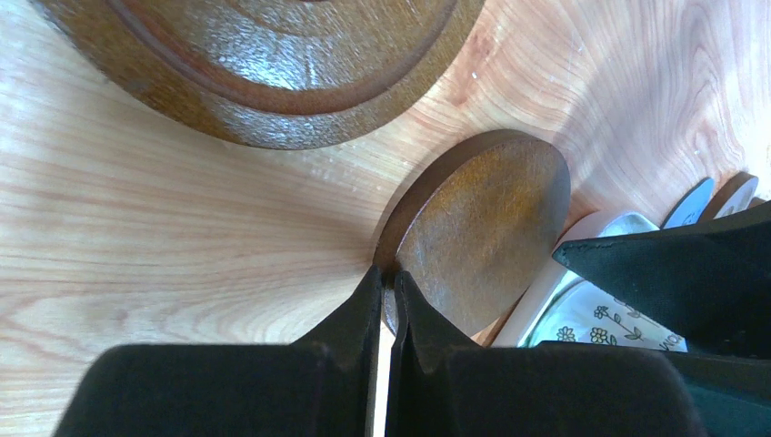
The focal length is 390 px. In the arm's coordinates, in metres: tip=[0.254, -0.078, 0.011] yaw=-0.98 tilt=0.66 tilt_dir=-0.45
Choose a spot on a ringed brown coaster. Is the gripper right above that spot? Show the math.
Ringed brown coaster: at (472, 229)
Spot straight below the gripper: (378, 259)
Gap right in the picture ≈ 0.038 m
Gap up in the picture ≈ 0.007 m
Picture right, in the arm's axes = (cos(yaw), sin(yaw)) = (cos(-0.98), sin(-0.98)) = (0.557, -0.830)
Picture up, in the arm's axes = (-sin(yaw), cos(yaw)) = (0.830, 0.557)
Move = gap right × picture right + gap up × picture up = 0.038 × (0.557, -0.830) + 0.007 × (0.830, 0.557) = (0.027, -0.028) m
Goal = tip + move = (0.254, -0.078) + (0.027, -0.028) = (0.281, -0.106) m
Length of the move = √(0.027² + (-0.028)²) = 0.039 m
Lined up (within 0.02 m)? 0.039 ≥ 0.02, so no
